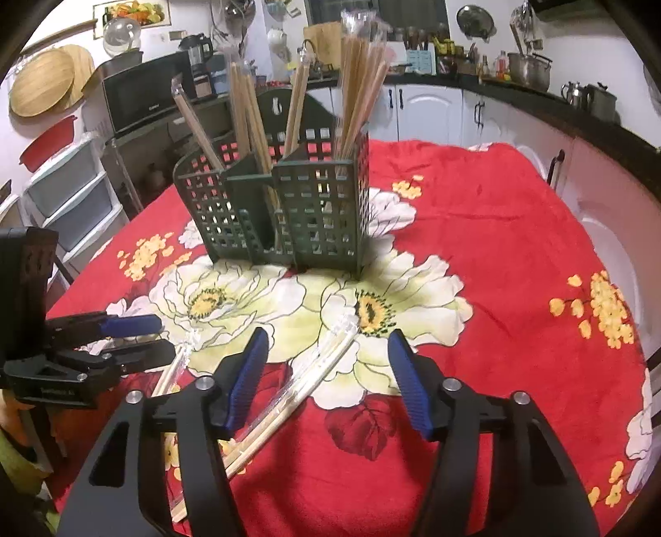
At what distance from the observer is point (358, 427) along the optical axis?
0.129m

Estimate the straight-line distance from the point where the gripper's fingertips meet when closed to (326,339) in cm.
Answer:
5.1

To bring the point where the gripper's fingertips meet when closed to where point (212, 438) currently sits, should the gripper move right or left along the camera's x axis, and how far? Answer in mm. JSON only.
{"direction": "left", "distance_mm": 33}

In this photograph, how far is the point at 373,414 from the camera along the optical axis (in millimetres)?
134

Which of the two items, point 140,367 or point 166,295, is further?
point 166,295

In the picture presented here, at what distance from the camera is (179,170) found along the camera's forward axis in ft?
0.663

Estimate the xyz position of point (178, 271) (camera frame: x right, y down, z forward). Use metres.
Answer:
(-0.177, 0.001, 0.262)

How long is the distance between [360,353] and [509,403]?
11.4cm

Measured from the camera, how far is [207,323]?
0.656ft

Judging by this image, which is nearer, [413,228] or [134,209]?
[413,228]

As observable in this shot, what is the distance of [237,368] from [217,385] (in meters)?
0.013

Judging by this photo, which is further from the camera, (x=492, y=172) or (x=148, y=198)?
(x=148, y=198)

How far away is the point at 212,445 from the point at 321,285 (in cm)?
17.0

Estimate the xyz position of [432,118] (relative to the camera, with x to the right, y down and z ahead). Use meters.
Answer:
(0.628, -0.916, 1.233)

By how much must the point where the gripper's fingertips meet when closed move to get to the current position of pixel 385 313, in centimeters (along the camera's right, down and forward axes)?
(4.2, -0.4, 5.9)

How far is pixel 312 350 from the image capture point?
0.173 meters

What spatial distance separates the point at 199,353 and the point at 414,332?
0.549 feet

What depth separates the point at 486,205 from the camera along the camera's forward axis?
264 mm

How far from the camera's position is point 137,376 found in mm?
164

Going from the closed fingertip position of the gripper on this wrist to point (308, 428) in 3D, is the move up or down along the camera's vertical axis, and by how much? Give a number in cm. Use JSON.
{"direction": "down", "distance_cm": 5.9}

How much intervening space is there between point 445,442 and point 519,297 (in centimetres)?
17.5

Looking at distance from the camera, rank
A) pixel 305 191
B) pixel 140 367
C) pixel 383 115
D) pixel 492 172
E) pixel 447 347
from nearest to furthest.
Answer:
pixel 140 367, pixel 447 347, pixel 305 191, pixel 492 172, pixel 383 115

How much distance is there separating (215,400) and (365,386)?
10.5cm

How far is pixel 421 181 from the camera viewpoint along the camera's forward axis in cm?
32.5

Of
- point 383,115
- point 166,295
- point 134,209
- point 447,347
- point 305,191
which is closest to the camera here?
point 447,347

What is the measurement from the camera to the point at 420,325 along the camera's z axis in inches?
6.85

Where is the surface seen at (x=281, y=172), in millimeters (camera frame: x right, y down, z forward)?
(-34, -72, 173)
